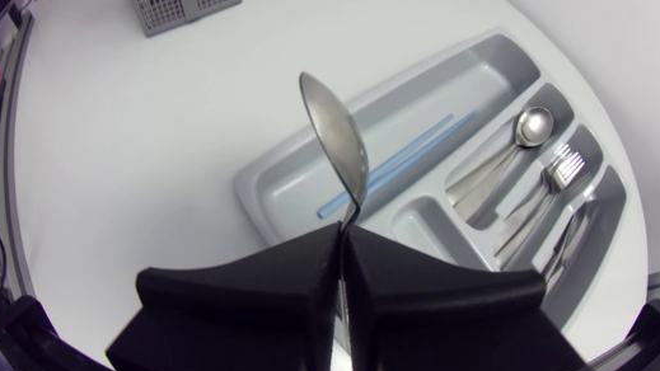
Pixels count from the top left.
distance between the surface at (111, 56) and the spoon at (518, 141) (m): 0.527
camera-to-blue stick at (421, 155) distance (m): 0.263
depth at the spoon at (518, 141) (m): 0.275
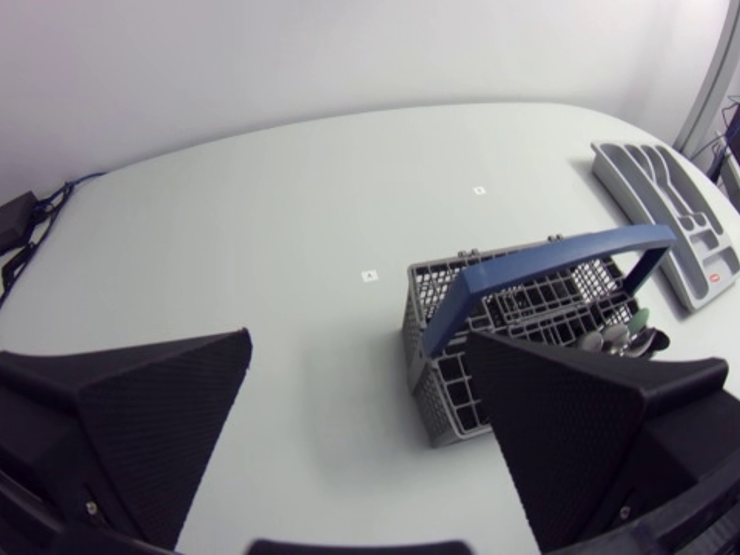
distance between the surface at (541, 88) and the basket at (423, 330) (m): 0.760
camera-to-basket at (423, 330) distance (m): 0.263
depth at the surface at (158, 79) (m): 0.462
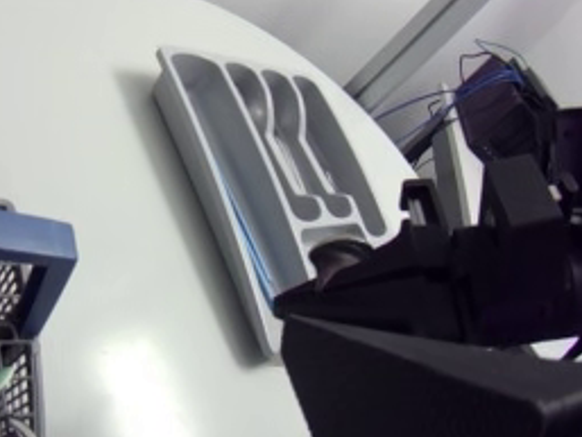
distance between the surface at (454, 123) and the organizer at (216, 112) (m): 0.929
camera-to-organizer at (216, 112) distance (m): 0.606
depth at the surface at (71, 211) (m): 0.425
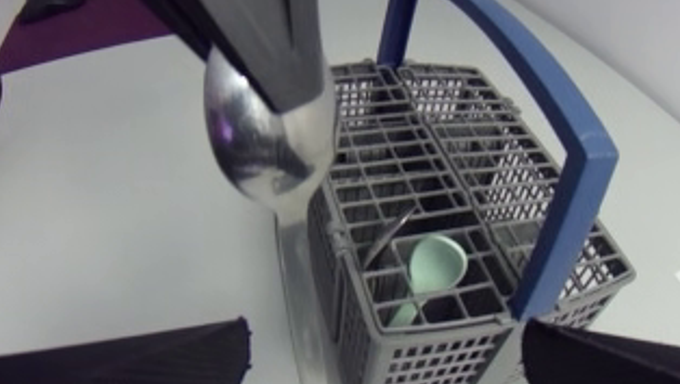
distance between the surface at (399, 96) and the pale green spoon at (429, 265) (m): 0.156
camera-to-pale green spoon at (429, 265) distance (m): 0.208
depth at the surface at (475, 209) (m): 0.249
